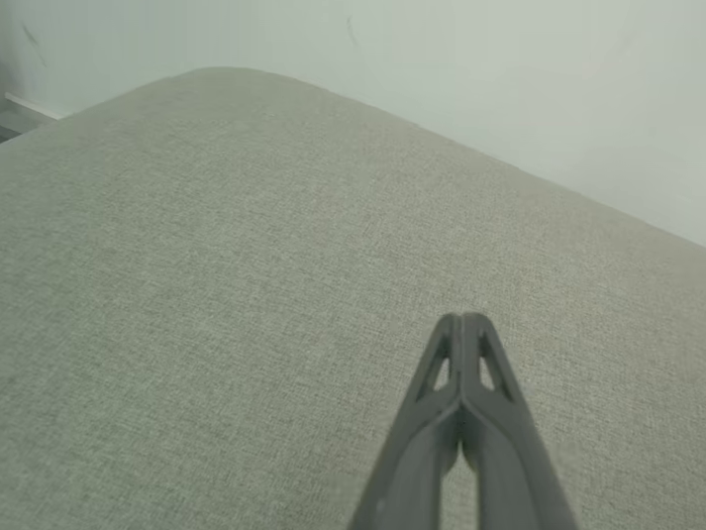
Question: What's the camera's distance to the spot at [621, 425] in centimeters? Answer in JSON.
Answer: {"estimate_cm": 21.2}

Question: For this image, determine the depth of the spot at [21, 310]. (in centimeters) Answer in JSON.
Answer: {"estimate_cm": 22.1}

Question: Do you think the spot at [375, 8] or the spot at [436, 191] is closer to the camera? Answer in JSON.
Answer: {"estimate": "spot at [436, 191]"}

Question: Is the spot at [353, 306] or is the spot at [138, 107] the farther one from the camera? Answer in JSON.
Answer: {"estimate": "spot at [138, 107]"}

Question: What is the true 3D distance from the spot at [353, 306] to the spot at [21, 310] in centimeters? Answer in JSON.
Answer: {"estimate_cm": 13.6}

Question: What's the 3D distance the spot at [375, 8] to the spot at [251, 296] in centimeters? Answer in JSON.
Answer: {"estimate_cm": 46.4}

